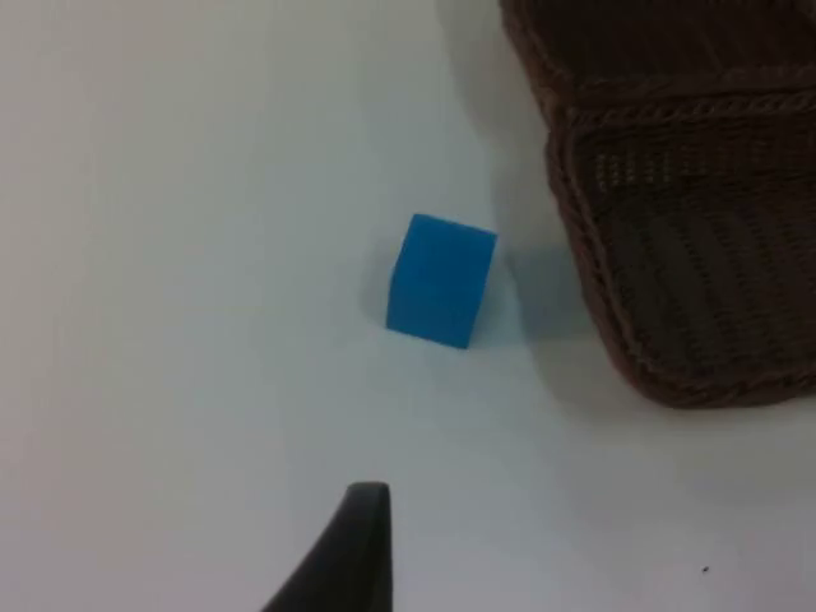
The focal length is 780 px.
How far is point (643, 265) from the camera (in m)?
0.47
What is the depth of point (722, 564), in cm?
39.7
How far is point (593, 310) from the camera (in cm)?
40.0
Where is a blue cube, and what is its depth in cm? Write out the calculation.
Location: (440, 282)
Opposite edges: (422, 338), (455, 222)
Span in the image = sqrt((455 - 422)**2 + (338 - 222)**2) = 121 px
Actual span ~ 6.8 cm
Depth = focal length * actual span / span in the image = 780 * 6.8 / 121 = 43.8 cm
